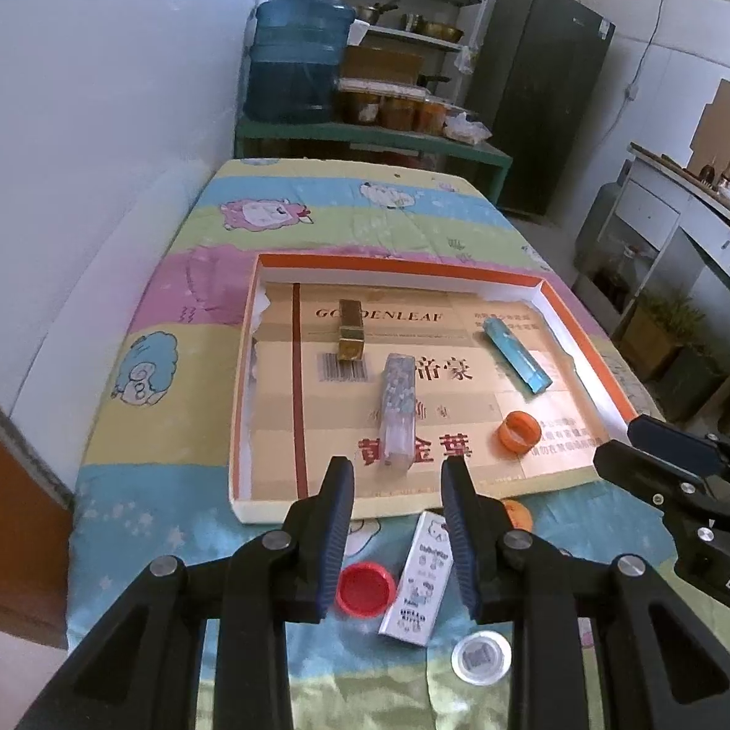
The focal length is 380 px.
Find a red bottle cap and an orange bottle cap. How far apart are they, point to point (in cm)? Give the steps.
Red bottle cap: at (365, 586), depth ≈ 17.2 cm
Orange bottle cap: at (516, 431), depth ≈ 26.7 cm
Gap in the image plane ≈ 12.2 cm
Depth gap = 26.7 − 17.2 = 9.5 cm
Straight-line distance = √(gap in the image plane² + depth gap²) = √(12.2² + 9.5²) = 15.5 cm
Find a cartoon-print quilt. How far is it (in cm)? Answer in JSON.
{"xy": [292, 214], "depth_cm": 44.7}
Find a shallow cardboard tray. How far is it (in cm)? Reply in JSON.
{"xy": [570, 333], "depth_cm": 35.2}
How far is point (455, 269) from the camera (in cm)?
36.4
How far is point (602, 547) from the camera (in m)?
0.215
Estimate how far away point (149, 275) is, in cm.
31.1
